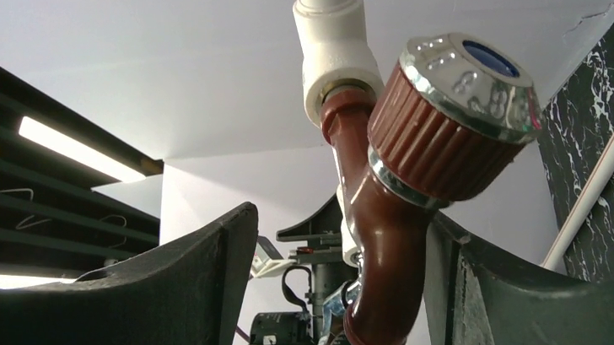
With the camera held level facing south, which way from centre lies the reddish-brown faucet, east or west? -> west
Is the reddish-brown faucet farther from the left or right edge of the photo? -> left
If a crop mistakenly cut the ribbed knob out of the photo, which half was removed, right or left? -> right
